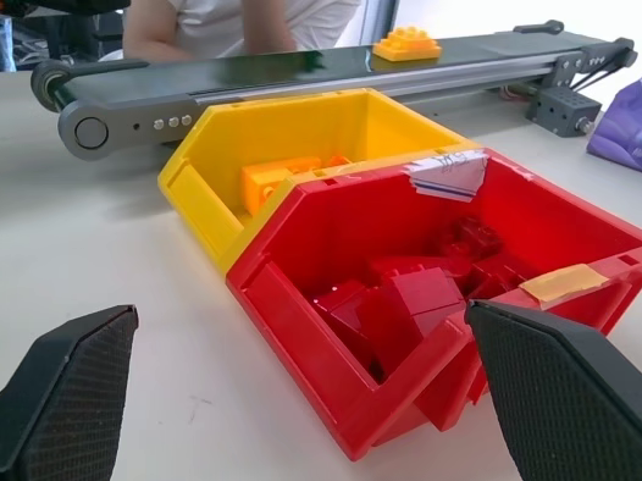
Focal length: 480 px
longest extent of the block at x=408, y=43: 65 millimetres
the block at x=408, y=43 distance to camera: 480 millimetres
